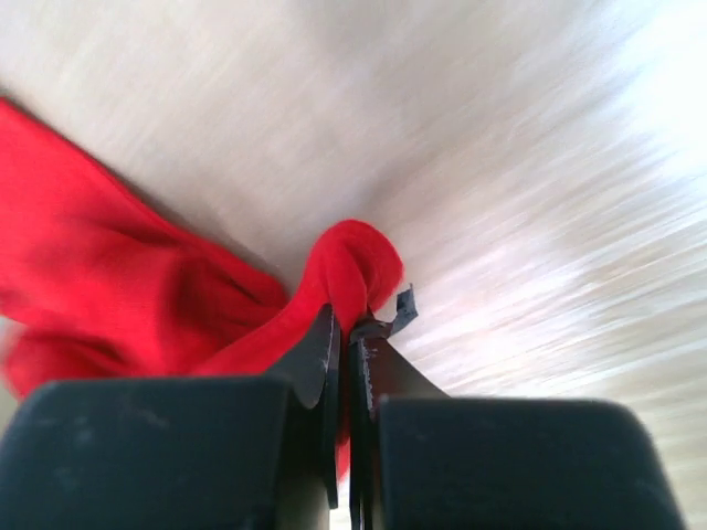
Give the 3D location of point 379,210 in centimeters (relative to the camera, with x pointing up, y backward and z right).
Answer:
(2.3, -18.3, 1.0)

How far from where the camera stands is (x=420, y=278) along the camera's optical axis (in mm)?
192

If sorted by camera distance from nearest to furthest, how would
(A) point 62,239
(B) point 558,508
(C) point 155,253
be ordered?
(B) point 558,508 → (C) point 155,253 → (A) point 62,239

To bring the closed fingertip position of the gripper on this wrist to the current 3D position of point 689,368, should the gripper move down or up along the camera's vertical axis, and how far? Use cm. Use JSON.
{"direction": "down", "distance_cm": 2.3}

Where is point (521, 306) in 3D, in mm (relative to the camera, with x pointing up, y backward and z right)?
(-18, -182, 70)

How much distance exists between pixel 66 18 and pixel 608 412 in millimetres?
247

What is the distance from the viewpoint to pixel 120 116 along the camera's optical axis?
205 mm

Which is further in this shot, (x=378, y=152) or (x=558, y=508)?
(x=378, y=152)

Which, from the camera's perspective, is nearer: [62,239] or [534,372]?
[534,372]

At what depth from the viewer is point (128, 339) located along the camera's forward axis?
0.734ft

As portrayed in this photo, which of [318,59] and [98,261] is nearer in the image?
[318,59]

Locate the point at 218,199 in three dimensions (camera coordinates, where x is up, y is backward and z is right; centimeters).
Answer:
(3.1, -20.8, -6.6)

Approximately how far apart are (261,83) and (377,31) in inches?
2.05

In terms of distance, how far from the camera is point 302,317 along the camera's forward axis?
0.182 metres

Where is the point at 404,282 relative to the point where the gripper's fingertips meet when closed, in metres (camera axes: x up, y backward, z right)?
(0.010, -0.045, 0.025)

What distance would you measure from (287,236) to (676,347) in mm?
169

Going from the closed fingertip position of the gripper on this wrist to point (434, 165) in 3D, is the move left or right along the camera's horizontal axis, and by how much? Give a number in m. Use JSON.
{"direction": "right", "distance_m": 0.033}

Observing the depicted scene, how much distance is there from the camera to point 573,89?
5.52 inches

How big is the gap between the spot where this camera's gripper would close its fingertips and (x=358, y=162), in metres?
0.065

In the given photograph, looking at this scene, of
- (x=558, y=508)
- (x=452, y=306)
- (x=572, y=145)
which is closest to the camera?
(x=558, y=508)

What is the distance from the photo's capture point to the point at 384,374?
0.287ft

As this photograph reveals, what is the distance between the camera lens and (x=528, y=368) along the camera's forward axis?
0.195 m

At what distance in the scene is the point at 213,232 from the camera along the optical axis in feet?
0.717

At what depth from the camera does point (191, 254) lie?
21.3 centimetres

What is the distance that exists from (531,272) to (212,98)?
15.2 cm

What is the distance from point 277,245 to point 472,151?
100 millimetres

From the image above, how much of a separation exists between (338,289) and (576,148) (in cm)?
9.6
